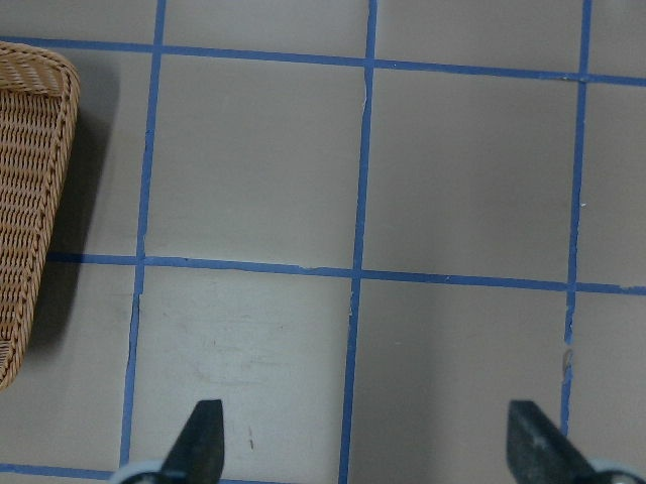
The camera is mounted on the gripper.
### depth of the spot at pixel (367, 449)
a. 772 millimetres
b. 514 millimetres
b

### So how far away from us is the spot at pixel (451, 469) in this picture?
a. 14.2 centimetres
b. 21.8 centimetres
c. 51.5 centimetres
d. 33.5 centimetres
c

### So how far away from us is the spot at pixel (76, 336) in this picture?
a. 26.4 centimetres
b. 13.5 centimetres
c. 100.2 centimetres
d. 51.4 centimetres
d

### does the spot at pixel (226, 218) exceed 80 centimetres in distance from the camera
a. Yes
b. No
b

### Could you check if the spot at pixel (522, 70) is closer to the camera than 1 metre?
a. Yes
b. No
a

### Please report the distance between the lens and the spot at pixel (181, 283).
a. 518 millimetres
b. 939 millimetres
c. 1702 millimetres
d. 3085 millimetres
a

